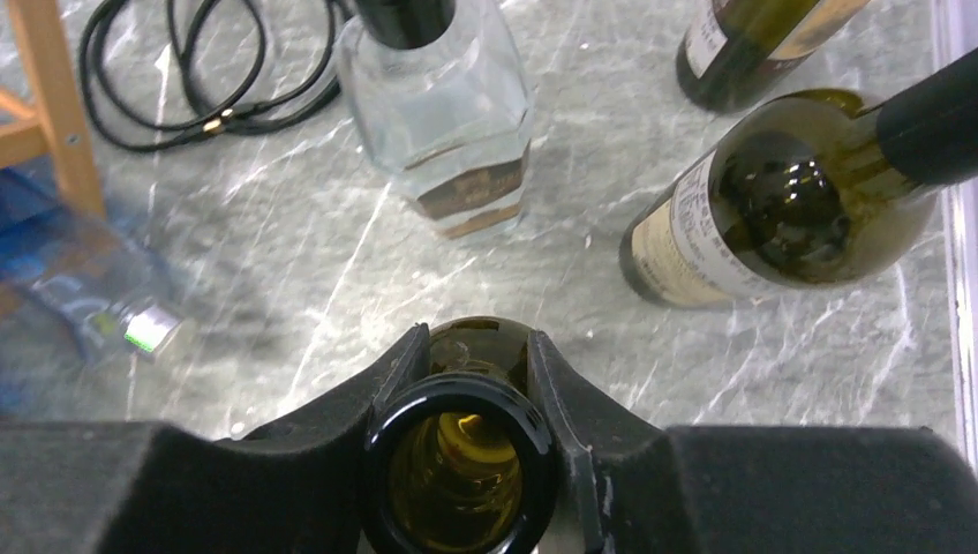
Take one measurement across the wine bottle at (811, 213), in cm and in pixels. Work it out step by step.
Actual size ≈ 6.9 cm
Edge pixels: (784, 96), (828, 285)
Size in the image = √((828 - 784)² + (285 - 96)²) = 194 px
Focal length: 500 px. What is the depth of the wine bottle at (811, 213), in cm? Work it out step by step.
Distance = focal length × actual size / size in the image = 500 × 6.9 / 194 = 17.8 cm
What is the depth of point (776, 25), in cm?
26.8
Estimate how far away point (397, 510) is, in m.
0.089
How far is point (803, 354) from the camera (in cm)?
35.6
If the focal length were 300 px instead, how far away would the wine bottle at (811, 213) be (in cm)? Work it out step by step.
Distance = focal length × actual size / size in the image = 300 × 6.9 / 194 = 10.7 cm
